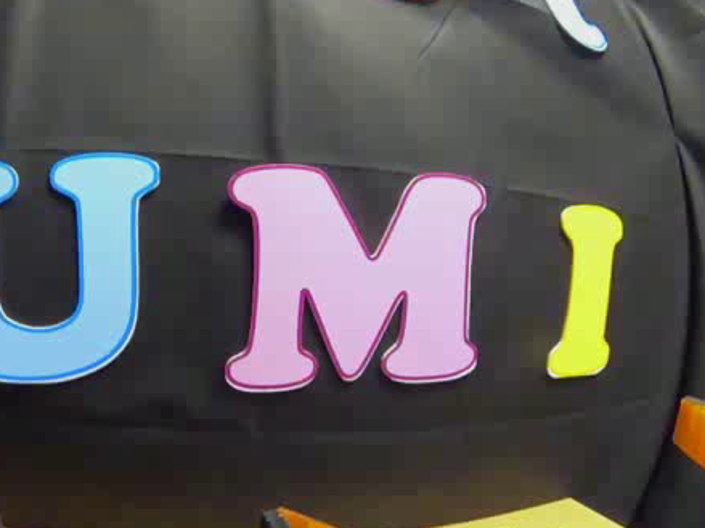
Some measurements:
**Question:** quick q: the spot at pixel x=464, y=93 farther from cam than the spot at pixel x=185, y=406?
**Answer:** yes

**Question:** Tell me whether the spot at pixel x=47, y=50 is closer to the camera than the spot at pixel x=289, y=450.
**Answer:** yes

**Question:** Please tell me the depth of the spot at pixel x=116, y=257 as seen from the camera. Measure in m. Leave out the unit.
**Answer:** 0.528

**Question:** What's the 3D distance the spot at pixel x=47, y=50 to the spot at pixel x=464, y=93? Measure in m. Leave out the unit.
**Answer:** 0.557

